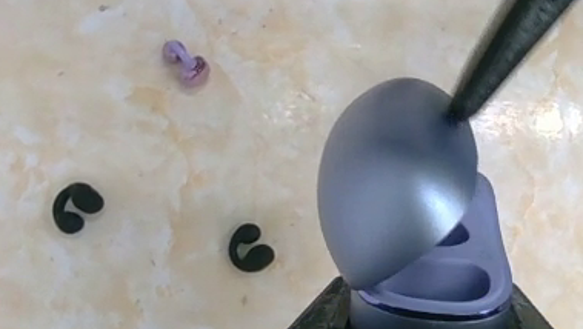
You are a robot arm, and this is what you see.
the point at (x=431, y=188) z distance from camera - 10.5 cm
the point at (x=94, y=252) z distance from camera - 37.9 cm
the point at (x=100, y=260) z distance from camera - 37.9 cm
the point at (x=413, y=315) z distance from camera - 9.8 cm
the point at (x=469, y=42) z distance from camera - 40.7 cm
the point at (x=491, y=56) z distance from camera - 10.5 cm
